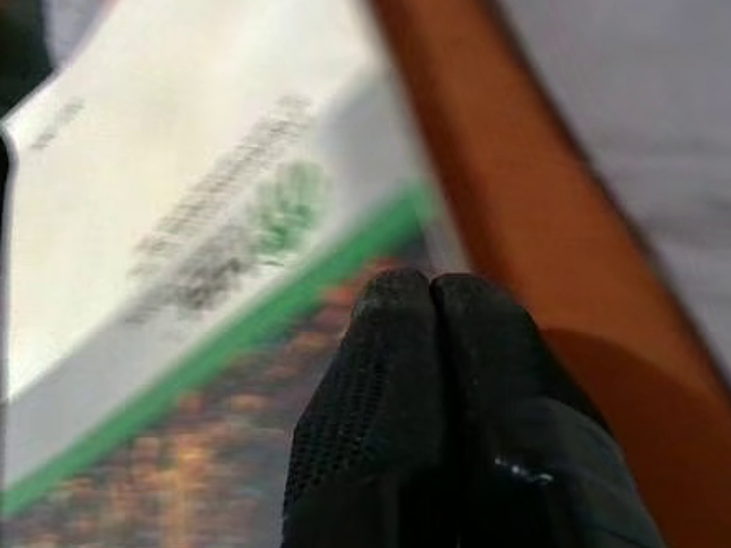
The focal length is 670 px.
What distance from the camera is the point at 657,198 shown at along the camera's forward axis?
16.0 cm

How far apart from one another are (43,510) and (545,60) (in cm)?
18.8

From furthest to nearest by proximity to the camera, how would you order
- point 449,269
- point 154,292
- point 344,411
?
point 154,292
point 449,269
point 344,411

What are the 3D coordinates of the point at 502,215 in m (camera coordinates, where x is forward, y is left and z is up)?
(0.138, -0.029, 0.012)

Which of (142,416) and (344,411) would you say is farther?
(142,416)

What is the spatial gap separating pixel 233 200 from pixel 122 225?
50mm

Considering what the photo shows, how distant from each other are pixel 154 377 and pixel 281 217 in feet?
0.171

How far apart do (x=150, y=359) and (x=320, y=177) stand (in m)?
0.064

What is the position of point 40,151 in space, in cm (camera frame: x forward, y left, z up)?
(24.4, 11.7, 4.5)

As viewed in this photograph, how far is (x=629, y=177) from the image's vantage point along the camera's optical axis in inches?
6.58

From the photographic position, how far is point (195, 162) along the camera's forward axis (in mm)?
173

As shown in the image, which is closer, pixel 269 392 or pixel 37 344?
pixel 269 392

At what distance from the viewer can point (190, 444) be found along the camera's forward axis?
15.0 cm

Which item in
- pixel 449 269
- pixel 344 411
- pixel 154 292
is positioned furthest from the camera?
pixel 154 292

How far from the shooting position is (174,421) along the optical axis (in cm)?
15.5

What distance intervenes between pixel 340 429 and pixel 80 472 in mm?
135

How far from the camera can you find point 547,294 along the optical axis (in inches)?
5.09

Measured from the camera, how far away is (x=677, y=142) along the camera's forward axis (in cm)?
16.6

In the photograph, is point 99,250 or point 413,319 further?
point 99,250

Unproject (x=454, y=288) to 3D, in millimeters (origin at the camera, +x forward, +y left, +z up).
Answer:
(86, -12, -2)

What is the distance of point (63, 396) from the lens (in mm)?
191

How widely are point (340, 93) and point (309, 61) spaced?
0.016m

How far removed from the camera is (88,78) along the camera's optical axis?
231 mm
